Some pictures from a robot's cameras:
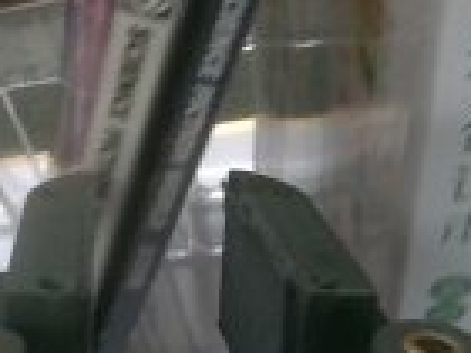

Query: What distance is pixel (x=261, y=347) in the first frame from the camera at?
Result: 8.8 cm
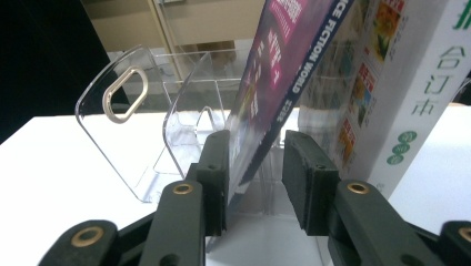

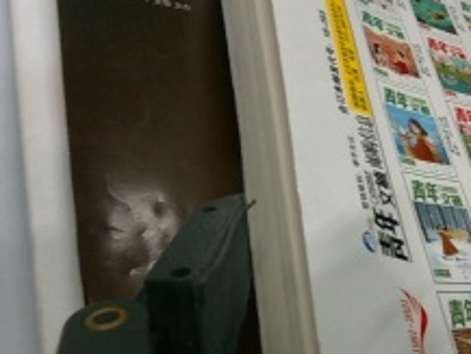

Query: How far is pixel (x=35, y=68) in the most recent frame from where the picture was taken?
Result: 15.0 cm
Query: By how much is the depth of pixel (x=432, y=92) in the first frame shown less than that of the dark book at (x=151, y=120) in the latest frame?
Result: 5.2 cm
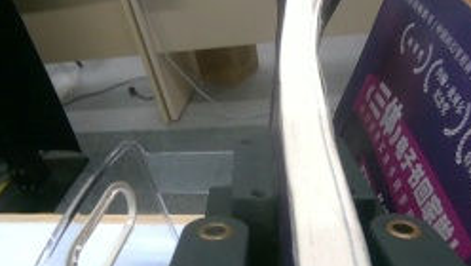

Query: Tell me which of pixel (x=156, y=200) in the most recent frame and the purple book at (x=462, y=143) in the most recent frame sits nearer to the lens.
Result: the purple book at (x=462, y=143) in the most recent frame
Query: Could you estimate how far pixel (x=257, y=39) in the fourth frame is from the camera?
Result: 146.0 cm
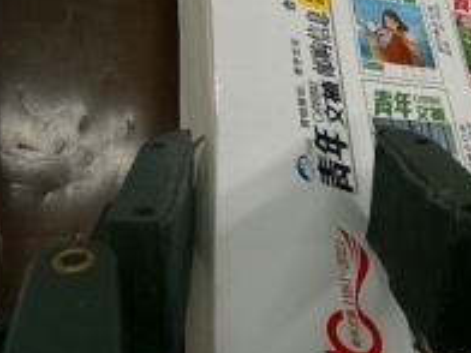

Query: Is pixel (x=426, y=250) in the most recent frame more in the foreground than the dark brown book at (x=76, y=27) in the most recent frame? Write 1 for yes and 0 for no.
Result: 1
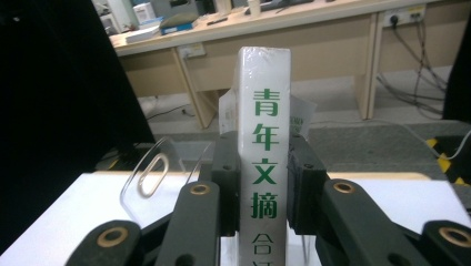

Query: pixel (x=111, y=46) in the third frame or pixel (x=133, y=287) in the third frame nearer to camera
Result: pixel (x=133, y=287) in the third frame
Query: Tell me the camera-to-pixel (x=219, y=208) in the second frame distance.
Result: 7.7 cm
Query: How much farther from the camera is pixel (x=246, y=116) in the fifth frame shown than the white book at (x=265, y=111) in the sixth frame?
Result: 2.3 cm
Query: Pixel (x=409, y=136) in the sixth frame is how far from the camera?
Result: 134.9 cm
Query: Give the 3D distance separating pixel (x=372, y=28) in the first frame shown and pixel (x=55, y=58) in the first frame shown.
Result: 21.5 cm
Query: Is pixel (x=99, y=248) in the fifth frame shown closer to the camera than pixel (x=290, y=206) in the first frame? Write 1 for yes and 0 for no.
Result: 1
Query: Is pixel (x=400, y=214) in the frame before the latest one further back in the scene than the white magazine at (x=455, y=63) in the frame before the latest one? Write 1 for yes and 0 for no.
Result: 0
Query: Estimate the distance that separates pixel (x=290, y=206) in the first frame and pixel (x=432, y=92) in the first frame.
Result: 2.4 cm
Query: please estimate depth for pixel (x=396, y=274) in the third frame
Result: 13.3 cm
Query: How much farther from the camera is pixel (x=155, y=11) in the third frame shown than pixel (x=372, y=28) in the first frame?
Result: 5.4 cm
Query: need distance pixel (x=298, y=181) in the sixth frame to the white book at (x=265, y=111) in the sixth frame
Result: 2.7 cm
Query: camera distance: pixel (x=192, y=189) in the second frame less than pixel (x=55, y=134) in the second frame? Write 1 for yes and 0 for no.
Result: 1
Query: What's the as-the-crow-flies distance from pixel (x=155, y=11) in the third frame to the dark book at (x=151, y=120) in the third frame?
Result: 4.9 cm
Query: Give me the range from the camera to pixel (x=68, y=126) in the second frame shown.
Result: 45.5 cm
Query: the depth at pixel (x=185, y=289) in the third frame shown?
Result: 6.8 cm
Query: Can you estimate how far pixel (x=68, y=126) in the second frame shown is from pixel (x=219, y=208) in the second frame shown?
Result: 49.1 cm
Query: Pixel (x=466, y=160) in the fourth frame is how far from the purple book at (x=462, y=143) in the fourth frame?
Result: 0.6 cm
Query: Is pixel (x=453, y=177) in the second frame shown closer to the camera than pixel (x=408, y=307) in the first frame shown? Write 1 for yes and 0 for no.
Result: 0
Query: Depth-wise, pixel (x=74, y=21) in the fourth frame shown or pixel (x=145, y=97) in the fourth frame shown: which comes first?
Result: pixel (x=74, y=21) in the fourth frame shown
